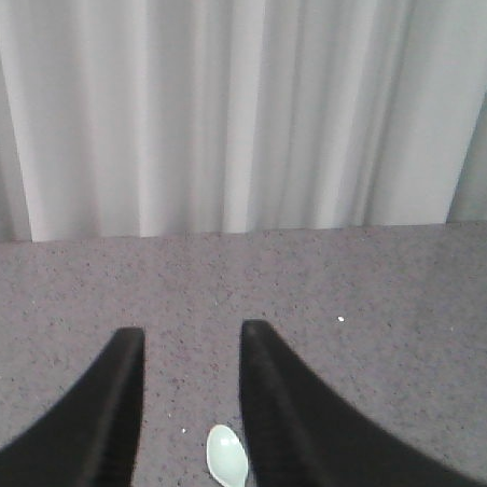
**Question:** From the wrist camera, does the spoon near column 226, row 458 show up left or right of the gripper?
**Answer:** right

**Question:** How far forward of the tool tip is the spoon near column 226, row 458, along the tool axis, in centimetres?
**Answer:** 24.0

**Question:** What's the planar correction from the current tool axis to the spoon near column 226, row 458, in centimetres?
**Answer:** 3.5 to the right, 26.7 down

